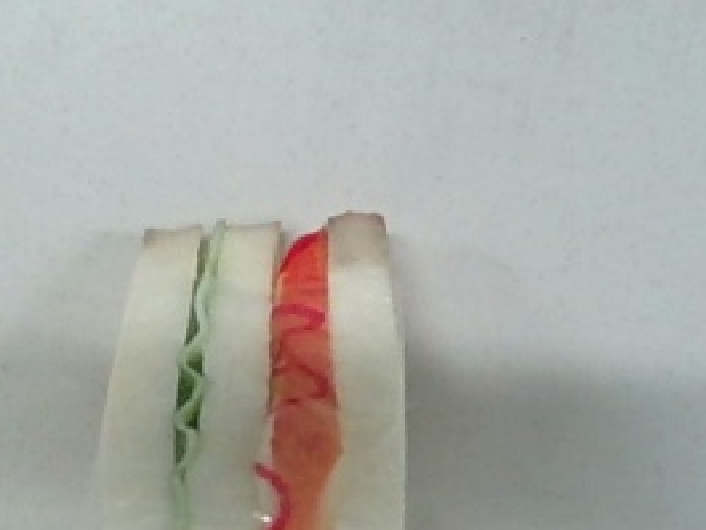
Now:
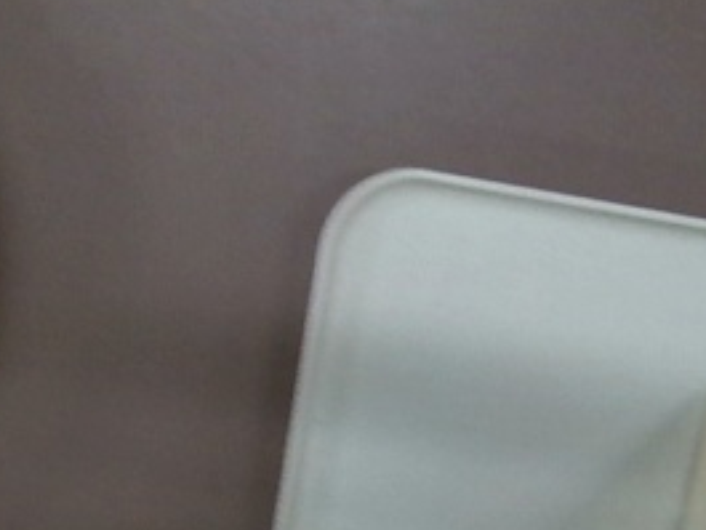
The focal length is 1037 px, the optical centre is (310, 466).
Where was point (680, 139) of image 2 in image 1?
out of view
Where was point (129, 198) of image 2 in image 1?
out of view
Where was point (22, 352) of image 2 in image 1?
out of view
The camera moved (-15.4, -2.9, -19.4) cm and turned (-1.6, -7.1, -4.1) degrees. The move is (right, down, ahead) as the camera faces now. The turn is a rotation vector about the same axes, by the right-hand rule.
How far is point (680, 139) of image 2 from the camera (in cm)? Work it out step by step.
Same point in image 1: out of view, so can't triangulate
Estimated depth ≈ 37.3 cm
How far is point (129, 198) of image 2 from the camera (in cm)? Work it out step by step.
Same point in image 1: out of view, so can't triangulate
Estimated depth ≈ 39.5 cm
